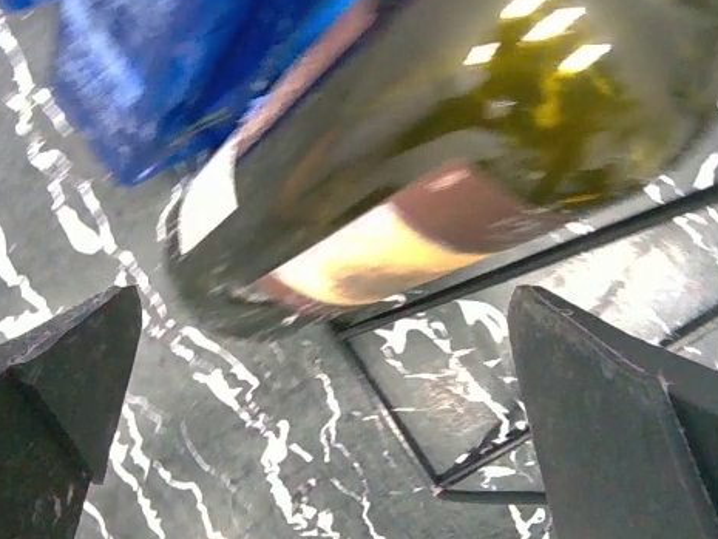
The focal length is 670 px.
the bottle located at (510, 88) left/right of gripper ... Right.
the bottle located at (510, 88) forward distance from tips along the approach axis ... 14 millimetres.
